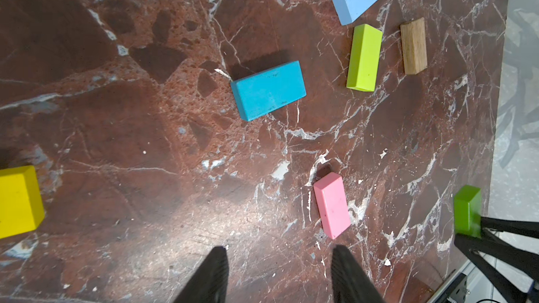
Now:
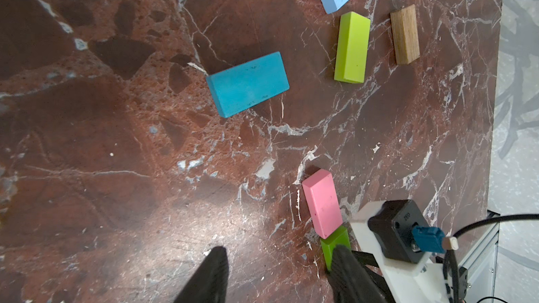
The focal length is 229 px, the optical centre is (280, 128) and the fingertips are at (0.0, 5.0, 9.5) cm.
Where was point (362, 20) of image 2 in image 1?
[374, 32]
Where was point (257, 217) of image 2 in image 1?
[271, 216]
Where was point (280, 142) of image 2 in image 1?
[294, 145]
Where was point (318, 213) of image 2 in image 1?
[328, 214]
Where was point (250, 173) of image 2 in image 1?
[267, 174]
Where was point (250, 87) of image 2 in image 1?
[271, 93]
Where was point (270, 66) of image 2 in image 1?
[290, 74]
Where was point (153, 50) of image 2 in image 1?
[185, 56]
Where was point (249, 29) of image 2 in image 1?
[270, 39]
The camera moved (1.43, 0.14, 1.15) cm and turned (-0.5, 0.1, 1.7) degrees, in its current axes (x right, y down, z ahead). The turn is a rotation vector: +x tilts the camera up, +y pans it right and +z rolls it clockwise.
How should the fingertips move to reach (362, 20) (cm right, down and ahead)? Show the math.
Match in image 1: (374, 32)
Lens distortion: small
With the camera's turn undone = (374, 32) rotated by (0.5, -0.1, -1.7) degrees = (371, 27)
Disparity in x = 371 - 362 = 9 px, too small to triangulate
Depth by eye ≈ 22.9 cm
Right of the camera ≈ 8.2 cm
Down from the camera ≈ -10.1 cm
Offset = (right, down, depth) - fingertips = (8.2, -10.1, 22.9) - (0.0, 5.0, 9.5) = (8.2, -15.1, 13.4) cm
Between the fingers? no
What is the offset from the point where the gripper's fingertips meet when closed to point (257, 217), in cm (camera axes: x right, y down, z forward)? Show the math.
Match in image 1: (271, 216)
Lens distortion: small
With the camera's turn undone = (271, 216) rotated by (0.5, -0.1, -1.7) degrees = (273, 214)
Disparity in x = 273 - 257 = 16 px
Pixels from centre = 273 - 280 = -7 px
Depth = (focal length × move right - pixels from centre × move ahead) / disparity = (229 × 1.43 - (-7) × 1.15) / 16 = (327.47 - (-8.05)) / 16 = 335.52 / 16 = 21.0 cm
Right of the camera ≈ -2.1 cm
Down from the camera ≈ 7.6 cm
Offset = (right, down, depth) - fingertips = (-2.1, 7.6, 21.0) - (0.0, 5.0, 9.5) = (-2.1, 2.6, 11.5) cm
Between the fingers? no
